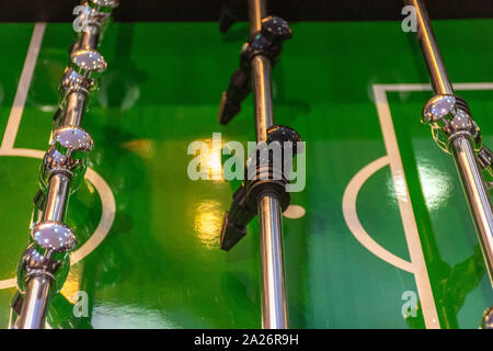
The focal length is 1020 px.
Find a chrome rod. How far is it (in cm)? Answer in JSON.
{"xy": [272, 264], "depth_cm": 69.5}
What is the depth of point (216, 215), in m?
0.862
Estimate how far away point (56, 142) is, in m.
0.766
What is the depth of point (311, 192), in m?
0.880
